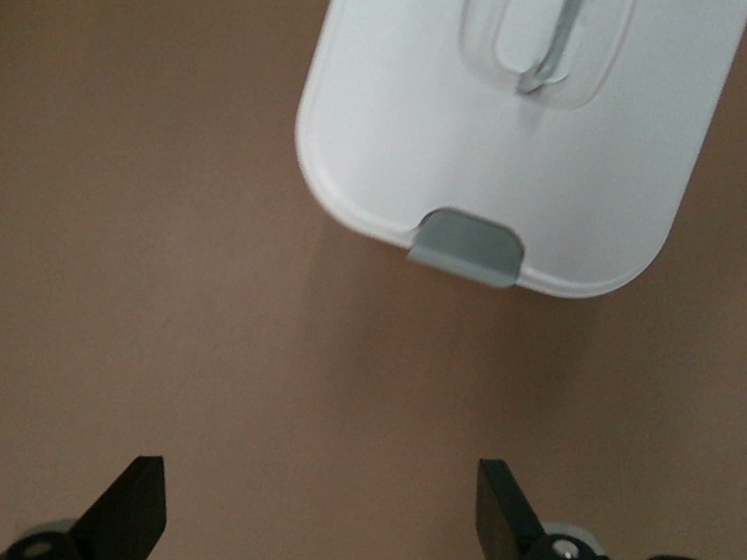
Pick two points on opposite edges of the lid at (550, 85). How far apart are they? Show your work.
Real span ≈ 23.9 cm
Endpoints: (325, 17), (705, 133)
Apparent span = √((705 − 325)² + (133 − 17)²) = 397 px
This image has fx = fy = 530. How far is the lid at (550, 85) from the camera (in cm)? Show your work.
Distance from the camera = focal length × real span / apparent span = 530 × 23.9 / 397 = 31.9 cm
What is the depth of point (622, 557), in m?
0.48
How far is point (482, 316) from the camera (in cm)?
45.9
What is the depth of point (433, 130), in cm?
30.9
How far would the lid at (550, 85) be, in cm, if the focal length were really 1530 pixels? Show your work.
Distance from the camera = focal length × real span / apparent span = 1530 × 23.9 / 397 = 92.1 cm
